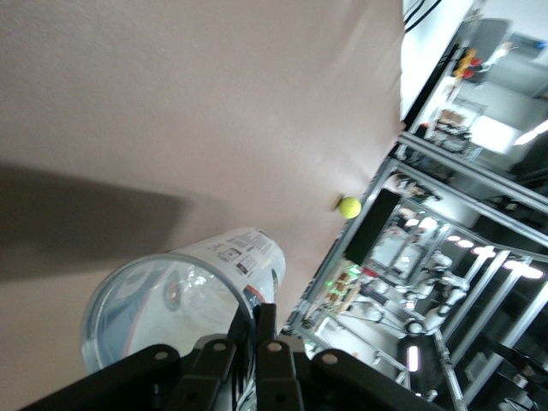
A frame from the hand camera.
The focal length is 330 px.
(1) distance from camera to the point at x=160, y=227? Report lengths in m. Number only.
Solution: 0.313
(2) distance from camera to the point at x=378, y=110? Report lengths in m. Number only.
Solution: 0.823
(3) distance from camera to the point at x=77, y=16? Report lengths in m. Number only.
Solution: 0.162
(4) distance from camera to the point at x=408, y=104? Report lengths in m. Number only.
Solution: 1.160
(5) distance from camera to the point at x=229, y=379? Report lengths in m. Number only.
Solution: 0.106
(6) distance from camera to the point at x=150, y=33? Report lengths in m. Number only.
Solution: 0.200
